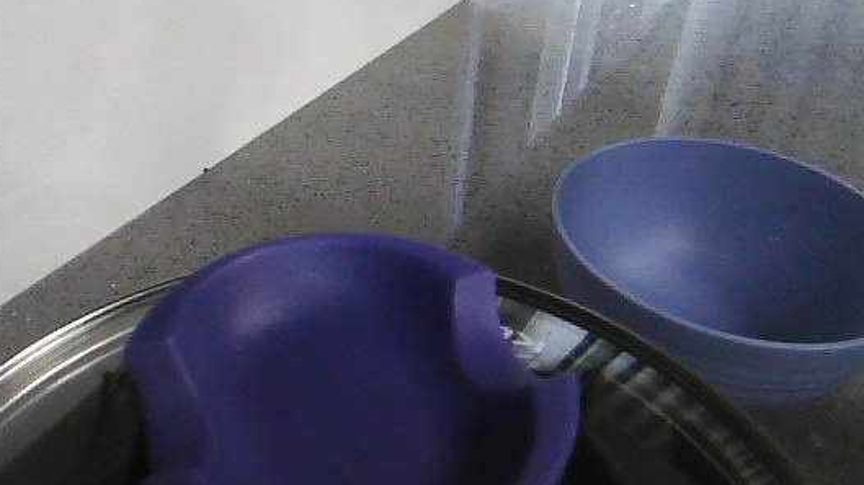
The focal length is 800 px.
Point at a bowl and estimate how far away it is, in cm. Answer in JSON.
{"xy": [350, 430], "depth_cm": 10.0}
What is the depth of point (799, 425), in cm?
35.3
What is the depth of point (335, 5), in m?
0.563
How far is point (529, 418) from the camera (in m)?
0.096
